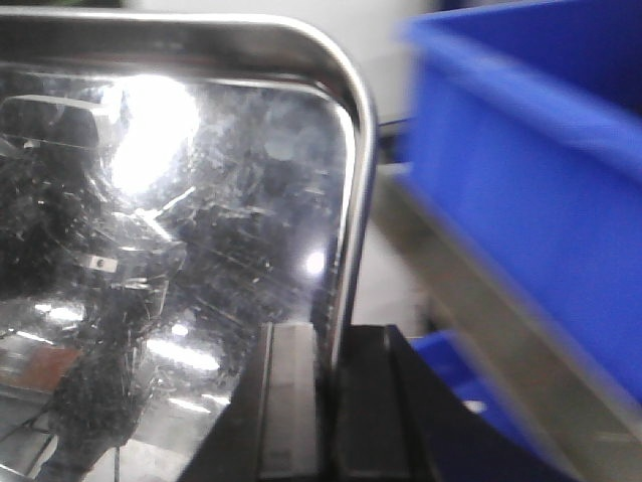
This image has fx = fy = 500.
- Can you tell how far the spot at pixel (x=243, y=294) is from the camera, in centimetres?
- ~15.4cm.
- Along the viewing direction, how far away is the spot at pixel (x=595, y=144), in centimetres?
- ~27.9cm.
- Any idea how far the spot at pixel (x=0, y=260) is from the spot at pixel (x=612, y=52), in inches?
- ~26.2in.
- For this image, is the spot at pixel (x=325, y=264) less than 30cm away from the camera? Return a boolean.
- True
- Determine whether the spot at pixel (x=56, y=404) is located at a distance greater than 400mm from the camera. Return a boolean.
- False
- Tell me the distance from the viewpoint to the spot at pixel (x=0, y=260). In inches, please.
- ~6.8in.
